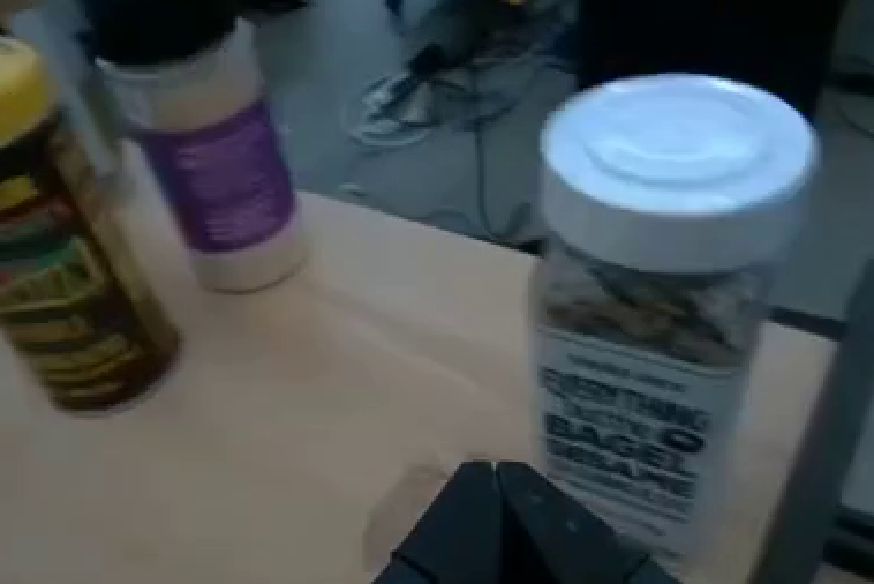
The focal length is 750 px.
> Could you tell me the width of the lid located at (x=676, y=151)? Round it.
roughly 4 cm
